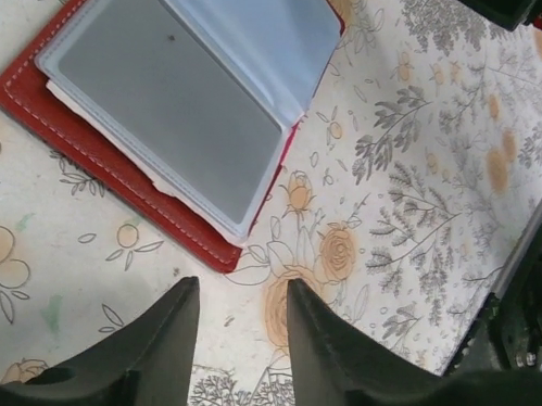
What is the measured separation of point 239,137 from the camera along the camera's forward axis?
18.9cm

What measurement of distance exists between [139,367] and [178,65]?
12.7 cm

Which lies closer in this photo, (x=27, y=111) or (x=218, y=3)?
(x=27, y=111)

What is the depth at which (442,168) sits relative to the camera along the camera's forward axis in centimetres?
32.5

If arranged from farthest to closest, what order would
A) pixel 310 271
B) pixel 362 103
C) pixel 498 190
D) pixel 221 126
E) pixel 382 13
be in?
pixel 498 190, pixel 382 13, pixel 362 103, pixel 310 271, pixel 221 126

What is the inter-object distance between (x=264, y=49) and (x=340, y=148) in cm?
7.2

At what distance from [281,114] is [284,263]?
0.066 meters

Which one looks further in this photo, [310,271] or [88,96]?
[310,271]

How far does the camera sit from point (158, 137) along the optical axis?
0.163 meters

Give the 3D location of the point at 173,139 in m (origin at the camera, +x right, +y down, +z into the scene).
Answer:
(-0.035, -0.023, 0.167)

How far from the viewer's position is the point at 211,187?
6.95 inches

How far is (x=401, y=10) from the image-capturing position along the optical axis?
31.7 centimetres

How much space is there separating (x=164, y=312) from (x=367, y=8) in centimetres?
24.5

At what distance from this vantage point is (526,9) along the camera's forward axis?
6.72 inches

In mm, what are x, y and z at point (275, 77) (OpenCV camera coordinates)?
(2, -54, 206)

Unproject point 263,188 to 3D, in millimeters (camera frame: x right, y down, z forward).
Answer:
(-3, -6, 195)

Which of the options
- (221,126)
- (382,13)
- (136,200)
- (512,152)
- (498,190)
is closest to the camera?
(136,200)

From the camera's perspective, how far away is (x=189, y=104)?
17.4cm

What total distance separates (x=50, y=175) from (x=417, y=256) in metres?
0.218

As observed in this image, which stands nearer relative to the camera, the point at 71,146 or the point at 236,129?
the point at 71,146

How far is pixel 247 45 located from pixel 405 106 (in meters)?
0.142

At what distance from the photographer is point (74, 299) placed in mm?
145

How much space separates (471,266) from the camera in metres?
0.336
